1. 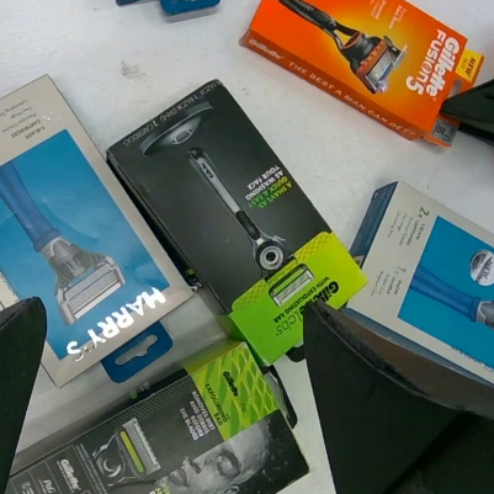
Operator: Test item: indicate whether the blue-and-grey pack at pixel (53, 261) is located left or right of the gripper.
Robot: With the gripper as reference, the blue-and-grey pack at pixel (53, 261) sits to the left.
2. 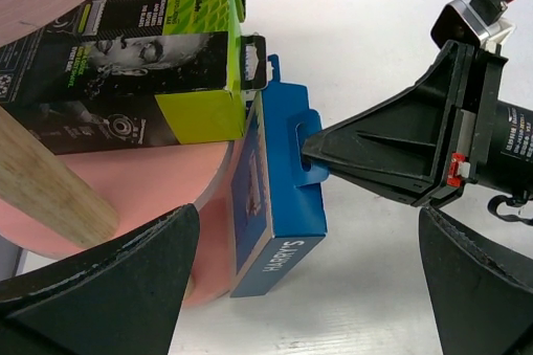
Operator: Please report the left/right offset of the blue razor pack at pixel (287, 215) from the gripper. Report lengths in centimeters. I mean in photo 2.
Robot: For the fingers to line up with the blue razor pack at pixel (287, 215), the hand should shift 1.6cm to the left.
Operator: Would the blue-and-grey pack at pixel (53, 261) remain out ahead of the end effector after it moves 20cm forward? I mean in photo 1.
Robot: no
